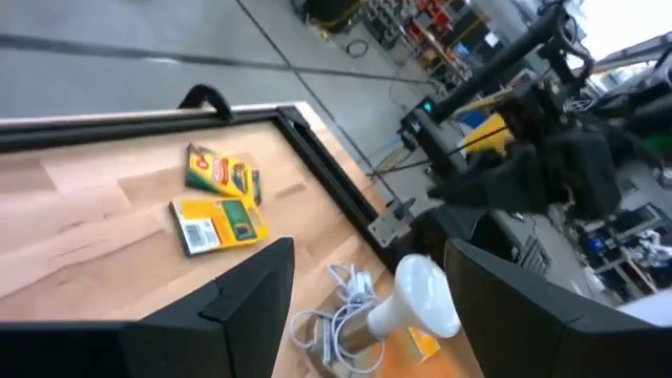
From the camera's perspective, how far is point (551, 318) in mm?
60

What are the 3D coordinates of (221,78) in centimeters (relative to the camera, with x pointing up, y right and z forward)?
(72.9, -75.5, 216.8)

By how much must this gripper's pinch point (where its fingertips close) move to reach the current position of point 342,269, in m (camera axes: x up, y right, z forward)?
(-0.105, -0.004, 0.438)

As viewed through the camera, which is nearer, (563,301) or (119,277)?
(563,301)

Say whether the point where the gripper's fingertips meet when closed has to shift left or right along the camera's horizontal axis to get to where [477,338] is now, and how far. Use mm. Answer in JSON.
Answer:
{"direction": "right", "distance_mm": 25}

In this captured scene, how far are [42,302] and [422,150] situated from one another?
90.5cm

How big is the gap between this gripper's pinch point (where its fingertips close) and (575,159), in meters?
0.202

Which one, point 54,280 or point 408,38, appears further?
point 408,38

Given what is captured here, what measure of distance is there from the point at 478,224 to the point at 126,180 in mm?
774

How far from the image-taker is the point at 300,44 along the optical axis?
3.482m

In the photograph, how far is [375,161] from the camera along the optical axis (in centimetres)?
299.3

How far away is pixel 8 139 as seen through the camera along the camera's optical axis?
12.36 inches

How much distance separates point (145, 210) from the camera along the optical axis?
14.94 inches

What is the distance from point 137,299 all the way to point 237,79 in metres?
2.202

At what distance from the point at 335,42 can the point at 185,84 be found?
2896 millimetres

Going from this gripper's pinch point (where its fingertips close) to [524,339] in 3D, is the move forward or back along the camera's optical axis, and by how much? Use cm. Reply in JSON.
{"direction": "back", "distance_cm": 4.2}

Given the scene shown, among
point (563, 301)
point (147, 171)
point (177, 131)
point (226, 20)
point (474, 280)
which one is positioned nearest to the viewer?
point (563, 301)

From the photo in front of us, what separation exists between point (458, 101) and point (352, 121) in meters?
2.272

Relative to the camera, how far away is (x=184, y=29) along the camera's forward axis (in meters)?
2.221

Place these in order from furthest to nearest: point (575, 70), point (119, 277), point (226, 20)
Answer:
1. point (226, 20)
2. point (575, 70)
3. point (119, 277)

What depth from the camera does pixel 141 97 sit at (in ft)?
5.299

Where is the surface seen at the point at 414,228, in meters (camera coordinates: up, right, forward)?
(-0.066, 0.137, 0.622)

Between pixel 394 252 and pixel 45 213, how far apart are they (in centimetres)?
50.1

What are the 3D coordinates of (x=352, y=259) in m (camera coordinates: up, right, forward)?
(-0.116, 0.023, 0.582)

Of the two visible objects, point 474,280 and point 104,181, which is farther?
point 104,181

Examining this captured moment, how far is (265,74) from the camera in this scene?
260.5 centimetres

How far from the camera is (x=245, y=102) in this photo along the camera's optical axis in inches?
86.15
